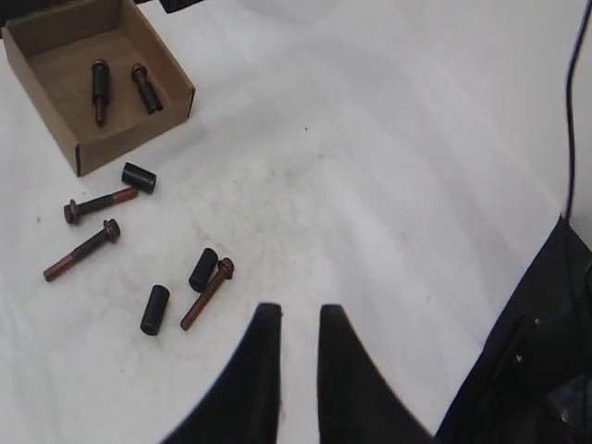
**Question:** How much distance lies between the point at (x=277, y=79) and the point at (x=474, y=181), point to point? Give it in metres. Tell me briefly.
**Answer:** About 0.299 m.

**Question:** Which one is closer to the lens, the point at (x=277, y=79) or the point at (x=302, y=336), in this image? Tell me briefly.
**Answer:** Looks like the point at (x=302, y=336).

**Question:** How far into the scene is the point at (x=401, y=111), counting from the camera? Give it in metres. Tell me briefly.
**Answer:** Somewhere near 0.648 m.

**Question:** What's the camera's distance to the point at (x=426, y=52)? Give it in metres. Tell me briefly.
**Answer:** Close to 0.748 m.

**Question:** How far is the point at (x=474, y=181) from me, looking through this camera? Give it in metres. Tell me briefly.
**Answer:** About 0.621 m from the camera.

**Question:** Depth of the point at (x=101, y=203) from the viewer? Give it in metres. Tell me briefly.
**Answer:** It's 0.418 m away.

**Question:** What's the depth of the point at (x=351, y=286) in this frame? Give it in metres. Tell me briefly.
**Answer:** 0.479 m, roughly.

